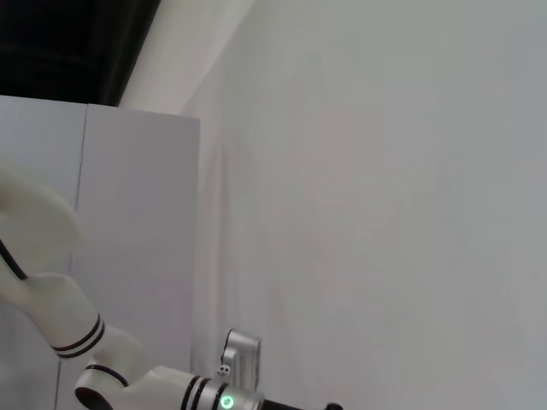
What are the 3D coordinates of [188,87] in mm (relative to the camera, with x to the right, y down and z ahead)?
(-368, -481, 2102)

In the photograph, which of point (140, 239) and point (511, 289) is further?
point (140, 239)

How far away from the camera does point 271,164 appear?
1289 millimetres

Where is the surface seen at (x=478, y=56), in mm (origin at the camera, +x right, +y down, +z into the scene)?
(266, -200, 699)

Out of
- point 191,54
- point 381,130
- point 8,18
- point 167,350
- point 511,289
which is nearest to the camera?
point 511,289

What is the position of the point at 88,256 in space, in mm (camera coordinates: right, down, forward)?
(-583, 155, 1592)

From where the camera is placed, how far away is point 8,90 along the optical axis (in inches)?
212.55

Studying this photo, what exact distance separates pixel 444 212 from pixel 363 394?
34.6 centimetres

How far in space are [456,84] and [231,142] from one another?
943mm

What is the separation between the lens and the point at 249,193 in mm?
1406

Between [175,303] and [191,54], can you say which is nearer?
[175,303]

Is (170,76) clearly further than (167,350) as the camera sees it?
Yes

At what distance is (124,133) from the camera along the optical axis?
1.71m

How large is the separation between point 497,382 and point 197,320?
1.23 meters

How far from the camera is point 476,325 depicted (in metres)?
0.67

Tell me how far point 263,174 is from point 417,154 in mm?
594

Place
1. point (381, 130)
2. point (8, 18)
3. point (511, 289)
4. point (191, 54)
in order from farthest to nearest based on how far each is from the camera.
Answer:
point (8, 18) → point (191, 54) → point (381, 130) → point (511, 289)

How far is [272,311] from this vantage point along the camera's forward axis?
1.21 meters

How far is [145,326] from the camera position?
1604mm

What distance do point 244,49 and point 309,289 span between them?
803mm

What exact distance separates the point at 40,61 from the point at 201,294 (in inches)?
161.18

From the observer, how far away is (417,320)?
30.24 inches

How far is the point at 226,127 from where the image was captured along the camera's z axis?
5.344 feet
